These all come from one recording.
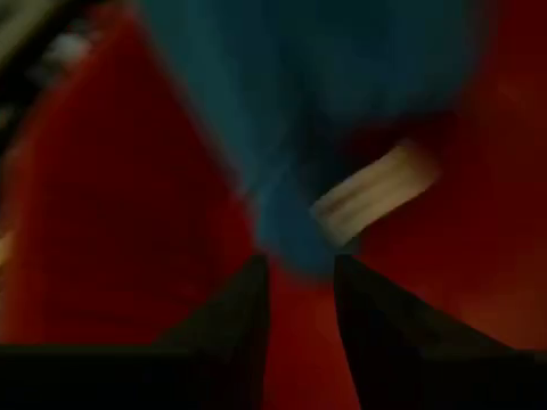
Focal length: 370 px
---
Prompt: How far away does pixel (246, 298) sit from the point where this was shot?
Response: 75 mm

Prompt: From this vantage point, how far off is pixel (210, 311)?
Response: 69 mm

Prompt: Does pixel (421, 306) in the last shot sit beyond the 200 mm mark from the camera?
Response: no

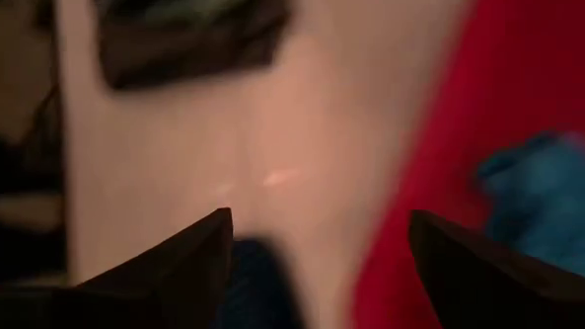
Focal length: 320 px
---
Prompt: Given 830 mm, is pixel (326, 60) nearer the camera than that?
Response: yes

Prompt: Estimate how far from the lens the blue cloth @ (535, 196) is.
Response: 279 mm

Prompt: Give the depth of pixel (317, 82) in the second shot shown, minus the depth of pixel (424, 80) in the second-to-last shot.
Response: 204 mm

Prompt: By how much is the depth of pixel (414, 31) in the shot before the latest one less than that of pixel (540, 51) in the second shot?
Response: 161 mm

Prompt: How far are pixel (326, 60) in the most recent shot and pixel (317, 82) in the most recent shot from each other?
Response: 32 mm

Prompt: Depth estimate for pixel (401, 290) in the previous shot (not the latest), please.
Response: 80 mm

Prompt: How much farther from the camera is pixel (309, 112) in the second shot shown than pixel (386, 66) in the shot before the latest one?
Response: 203 mm

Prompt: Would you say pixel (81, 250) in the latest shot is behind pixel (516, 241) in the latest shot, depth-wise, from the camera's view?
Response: yes

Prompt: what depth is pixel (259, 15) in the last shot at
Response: 401 mm

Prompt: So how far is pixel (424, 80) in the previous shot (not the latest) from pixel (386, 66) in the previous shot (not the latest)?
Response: 24 mm

